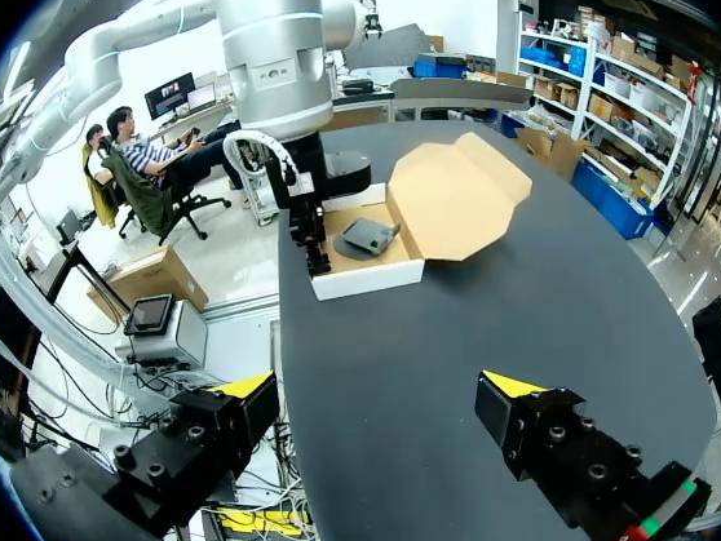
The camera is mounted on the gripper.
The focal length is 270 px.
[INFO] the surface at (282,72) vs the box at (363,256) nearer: surface at (282,72)
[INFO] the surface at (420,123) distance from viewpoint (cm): 82
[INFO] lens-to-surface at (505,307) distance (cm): 32
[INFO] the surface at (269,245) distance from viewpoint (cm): 159
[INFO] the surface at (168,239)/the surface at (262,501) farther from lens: surface at (168,239)
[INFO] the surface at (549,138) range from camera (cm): 185
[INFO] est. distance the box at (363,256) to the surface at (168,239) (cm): 218
